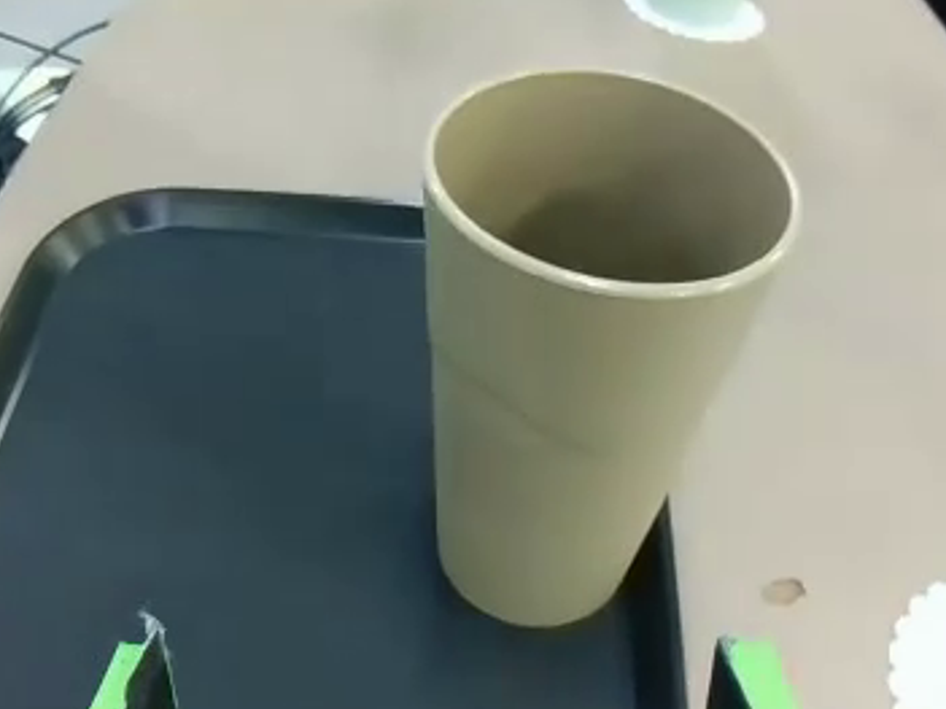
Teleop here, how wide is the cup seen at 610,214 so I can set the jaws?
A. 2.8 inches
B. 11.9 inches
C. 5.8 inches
A
